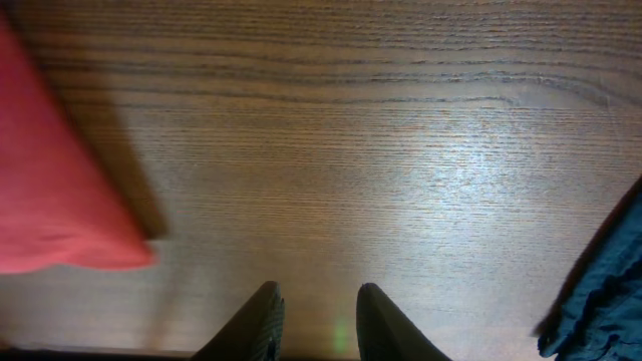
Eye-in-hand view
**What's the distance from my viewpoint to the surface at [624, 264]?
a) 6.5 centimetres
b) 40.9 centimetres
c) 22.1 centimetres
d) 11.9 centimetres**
c

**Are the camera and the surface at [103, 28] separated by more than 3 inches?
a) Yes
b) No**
a

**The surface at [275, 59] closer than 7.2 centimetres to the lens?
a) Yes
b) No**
b

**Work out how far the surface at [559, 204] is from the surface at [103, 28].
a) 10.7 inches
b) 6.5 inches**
a

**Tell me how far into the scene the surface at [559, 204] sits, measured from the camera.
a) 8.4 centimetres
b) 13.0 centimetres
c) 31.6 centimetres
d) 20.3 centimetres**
d

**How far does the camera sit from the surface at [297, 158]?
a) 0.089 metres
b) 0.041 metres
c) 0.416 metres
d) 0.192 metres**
d

